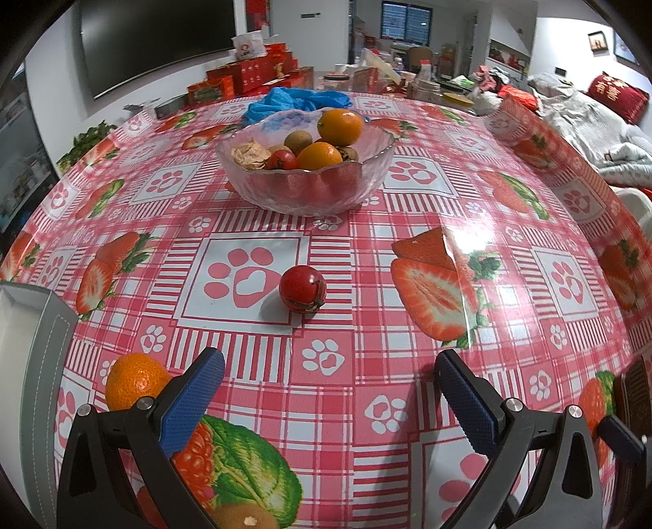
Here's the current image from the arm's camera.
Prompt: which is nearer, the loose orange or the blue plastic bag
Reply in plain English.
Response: The loose orange is nearer.

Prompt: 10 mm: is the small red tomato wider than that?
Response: yep

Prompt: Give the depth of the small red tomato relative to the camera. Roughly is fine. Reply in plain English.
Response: The depth is 116 mm.

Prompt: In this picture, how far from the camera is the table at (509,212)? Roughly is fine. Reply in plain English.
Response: It's 188 mm away.

